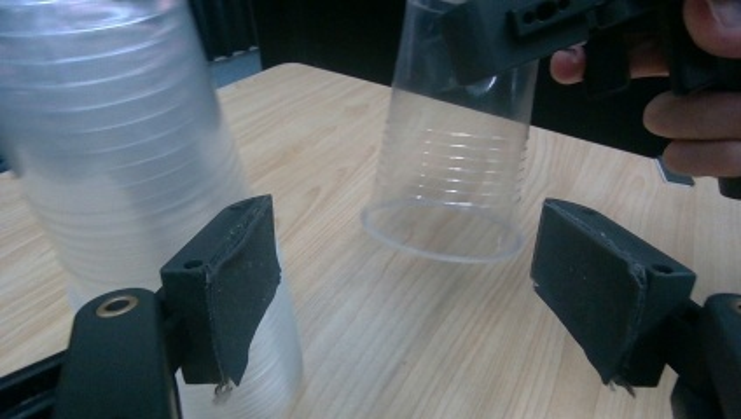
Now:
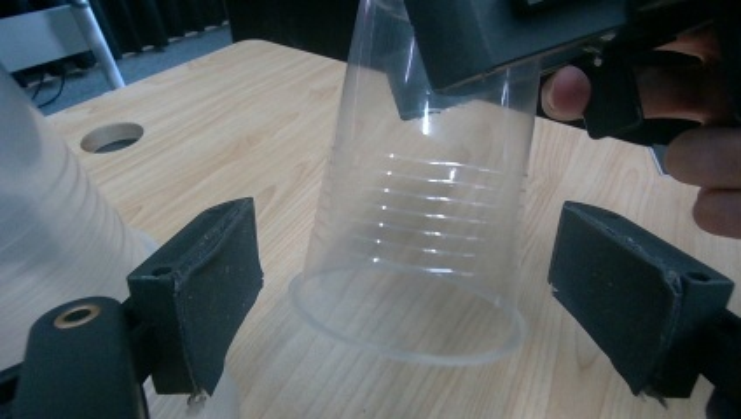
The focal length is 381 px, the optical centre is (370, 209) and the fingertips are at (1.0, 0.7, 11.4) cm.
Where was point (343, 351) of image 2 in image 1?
[386, 317]
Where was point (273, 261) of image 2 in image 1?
[322, 246]
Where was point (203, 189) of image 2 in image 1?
[258, 188]
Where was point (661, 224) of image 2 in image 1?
[664, 223]
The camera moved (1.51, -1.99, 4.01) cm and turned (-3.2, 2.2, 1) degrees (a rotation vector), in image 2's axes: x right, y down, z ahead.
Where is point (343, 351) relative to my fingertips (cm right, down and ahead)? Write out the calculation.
Same point in image 1: (386, 317)
Lens distortion: small
Corrected for the turn = (386, 317) rotated by (3.2, -2.2, -1) degrees = (373, 294)
Shift in y = 294 - 351 = -57 px
Pixels from centre = 294 - 209 = 85 px
Depth = (focal length * move down - pixels from centre * move ahead) / shift = (381 * (-1.99) - 85 * 4.01) / (-57) = (-758.19 - 340.85) / (-57) = -1099.04 / (-57) = 19.3 cm
Right of the camera = (x - centre x) * depth / focal length = (343 - 370) * 19.3 / 381 = -1.4 cm
Down from the camera = (y - centre y) * depth / focal length = (351 - 209) * 19.3 / 381 = 7.2 cm
Offset = (right, down, depth) - fingertips = (-1.4, 7.2, 19.3) - (1.0, 0.7, 11.4) = (-2.4, 6.5, 7.9) cm
Is that point where the fingertips would close? no
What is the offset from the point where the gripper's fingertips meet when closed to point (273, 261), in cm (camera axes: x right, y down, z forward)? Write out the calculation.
Same point in image 1: (322, 246)
Lens distortion: small
Corrected for the turn = (322, 246) rotated by (3.2, -2.2, -1) degrees = (308, 226)
Shift in x = 308 - 273 = 35 px
Pixels from centre = 308 - 370 = -62 px
Depth = (focal length * move right - pixels from centre * move ahead) / shift = (381 * 1.51 - (-62) * 4.01) / 35 = (575.31 - (-248.62)) / 35 = 823.93 / 35 = 23.5 cm
Right of the camera = (x - centre x) * depth / focal length = (273 - 370) * 23.5 / 381 = -6.0 cm
Down from the camera = (y - centre y) * depth / focal length = (261 - 209) * 23.5 / 381 = 3.2 cm
Offset = (right, down, depth) - fingertips = (-6.0, 3.2, 23.5) - (1.0, 0.7, 11.4) = (-7.0, 2.5, 12.1) cm
Is that point where the fingertips would close? no
